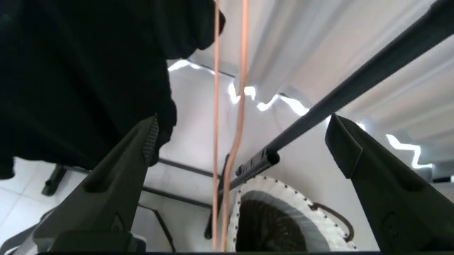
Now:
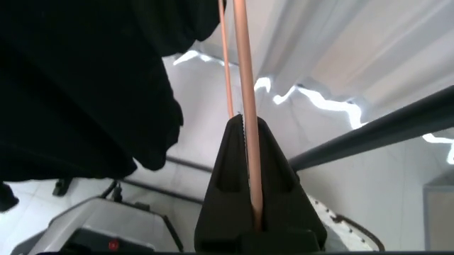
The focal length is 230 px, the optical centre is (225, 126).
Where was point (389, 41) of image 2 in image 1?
[357, 56]
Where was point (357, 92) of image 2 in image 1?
hidden
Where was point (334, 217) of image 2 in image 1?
[311, 205]
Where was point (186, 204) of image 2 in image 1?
[176, 203]
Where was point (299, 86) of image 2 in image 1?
[281, 95]
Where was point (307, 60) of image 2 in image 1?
[288, 71]
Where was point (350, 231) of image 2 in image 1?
[325, 217]
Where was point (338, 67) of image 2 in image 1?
[315, 78]
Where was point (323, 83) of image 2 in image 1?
[302, 92]
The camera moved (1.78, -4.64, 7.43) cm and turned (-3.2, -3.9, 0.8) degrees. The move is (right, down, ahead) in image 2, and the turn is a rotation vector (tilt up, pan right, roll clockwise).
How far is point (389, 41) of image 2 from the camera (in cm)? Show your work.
Match in image 1: (357, 56)
Lens distortion: small
Corrected for the turn = (357, 56) rotated by (3.2, 3.9, -0.8) degrees = (380, 36)
Disparity in x = 380 - 389 = -9 px, too small to triangulate
Depth by eye: about 79.7 cm
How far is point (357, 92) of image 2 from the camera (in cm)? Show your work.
Match in image 1: hidden, so can't triangulate
Depth by eye: about 111.4 cm
